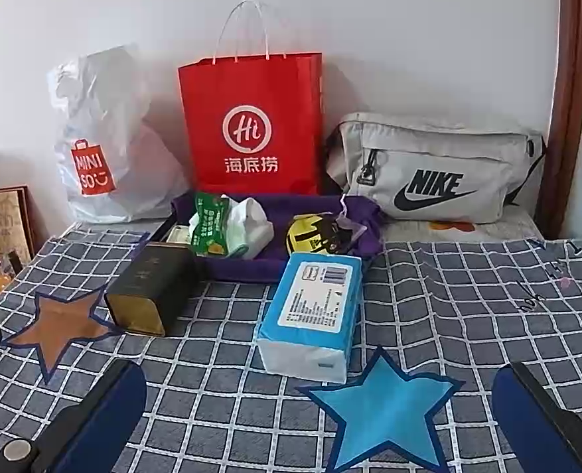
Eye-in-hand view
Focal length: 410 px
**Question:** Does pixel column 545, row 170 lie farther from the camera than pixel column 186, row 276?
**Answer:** yes

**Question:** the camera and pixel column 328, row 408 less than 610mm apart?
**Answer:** yes

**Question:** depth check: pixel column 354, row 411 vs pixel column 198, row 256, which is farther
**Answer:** pixel column 198, row 256

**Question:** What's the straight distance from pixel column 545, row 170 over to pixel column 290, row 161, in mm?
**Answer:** 551

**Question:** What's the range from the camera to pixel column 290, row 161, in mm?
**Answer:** 699

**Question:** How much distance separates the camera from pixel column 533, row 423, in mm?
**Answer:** 78

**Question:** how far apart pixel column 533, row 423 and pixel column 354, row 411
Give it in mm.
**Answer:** 316

